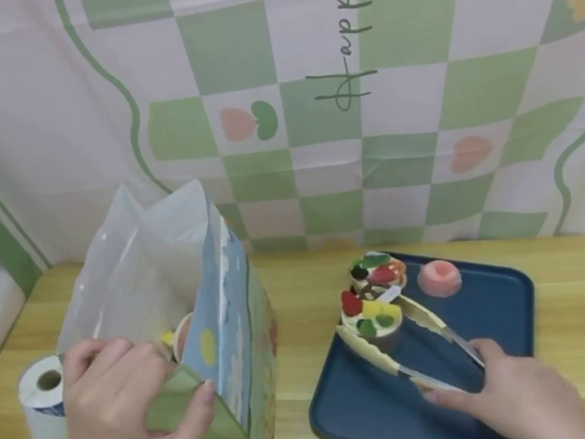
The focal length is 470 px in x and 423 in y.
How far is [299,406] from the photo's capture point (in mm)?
504

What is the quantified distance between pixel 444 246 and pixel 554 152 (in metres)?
0.189

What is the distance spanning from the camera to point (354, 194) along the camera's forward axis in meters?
0.626

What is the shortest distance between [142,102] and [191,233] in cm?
18.5

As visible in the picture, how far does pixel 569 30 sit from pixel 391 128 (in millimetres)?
183

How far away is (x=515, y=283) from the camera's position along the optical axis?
0.613 meters

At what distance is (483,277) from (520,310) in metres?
0.071

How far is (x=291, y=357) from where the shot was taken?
21.99 inches

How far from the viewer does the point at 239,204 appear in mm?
641

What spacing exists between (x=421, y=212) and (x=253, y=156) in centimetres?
24.6

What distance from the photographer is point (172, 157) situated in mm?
579

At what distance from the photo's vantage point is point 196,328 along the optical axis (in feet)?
1.011

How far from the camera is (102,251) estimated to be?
40.3cm

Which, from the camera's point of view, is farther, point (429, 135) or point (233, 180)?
point (233, 180)

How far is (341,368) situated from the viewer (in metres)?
0.550

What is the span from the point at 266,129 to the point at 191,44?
12.4 centimetres

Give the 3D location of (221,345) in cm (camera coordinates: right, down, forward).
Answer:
(-5.5, 10.8, 35.2)

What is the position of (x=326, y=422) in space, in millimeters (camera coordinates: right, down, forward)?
(38, 248, 495)

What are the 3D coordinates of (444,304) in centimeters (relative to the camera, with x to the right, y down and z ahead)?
(19.9, 12.5, 62.0)
